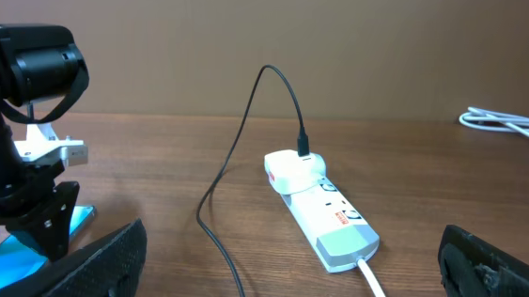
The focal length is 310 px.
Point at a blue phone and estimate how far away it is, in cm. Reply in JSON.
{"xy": [19, 260], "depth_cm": 30.8}
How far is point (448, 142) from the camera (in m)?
0.56
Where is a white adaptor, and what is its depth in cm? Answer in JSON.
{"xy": [340, 235], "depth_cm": 31.5}
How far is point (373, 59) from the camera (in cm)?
59.4
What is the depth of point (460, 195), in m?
0.42
